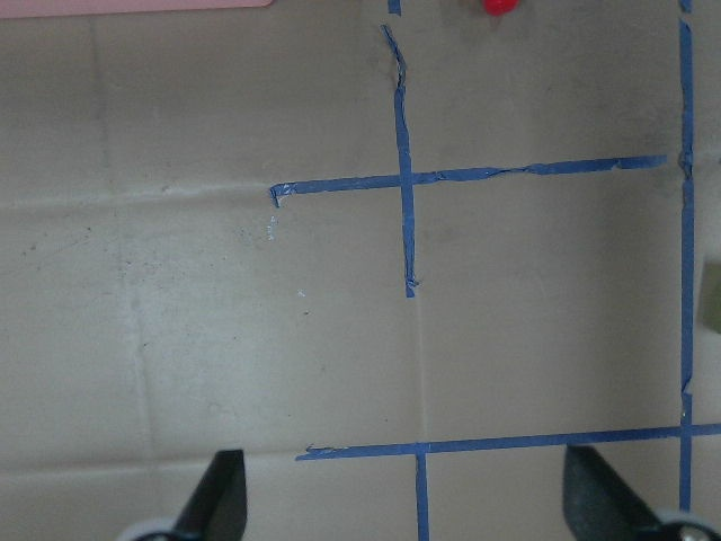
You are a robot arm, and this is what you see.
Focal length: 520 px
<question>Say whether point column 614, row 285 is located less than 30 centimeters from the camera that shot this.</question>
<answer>Nope.</answer>
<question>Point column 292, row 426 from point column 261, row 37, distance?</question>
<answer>33.7 centimeters.</answer>
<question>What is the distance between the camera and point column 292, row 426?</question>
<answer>47.4 centimeters.</answer>
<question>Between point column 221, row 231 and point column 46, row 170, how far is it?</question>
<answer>15.9 centimeters.</answer>
